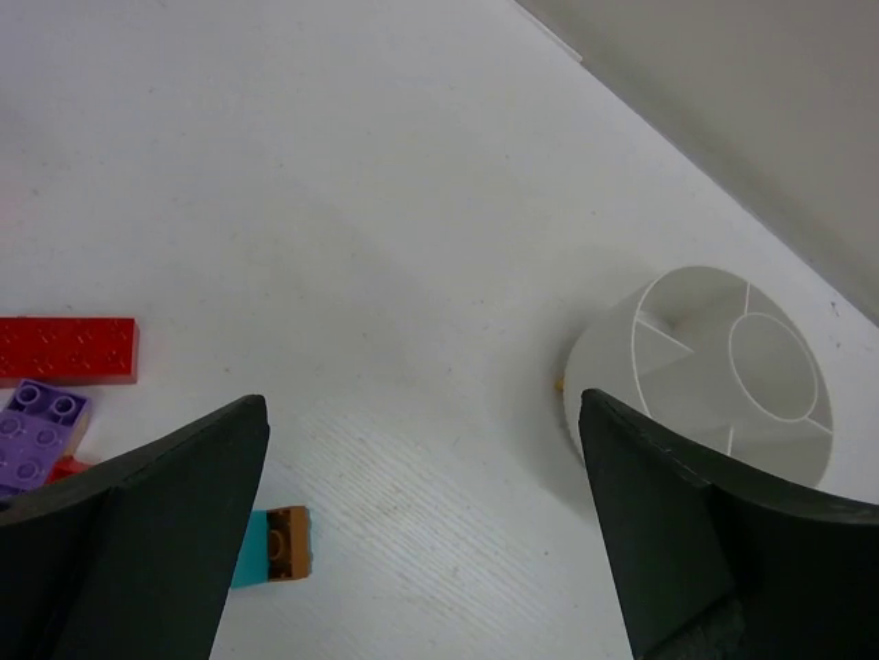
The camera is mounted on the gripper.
**Which way, up or down in the image, would the purple brick @ 44,420 have to slide to end up at the brownish-orange rectangular plastic lego brick @ 289,523?**
Down

**Determine if the brownish-orange rectangular plastic lego brick @ 289,523 sits right or left of the purple brick @ 44,420 in the picture.**
Right

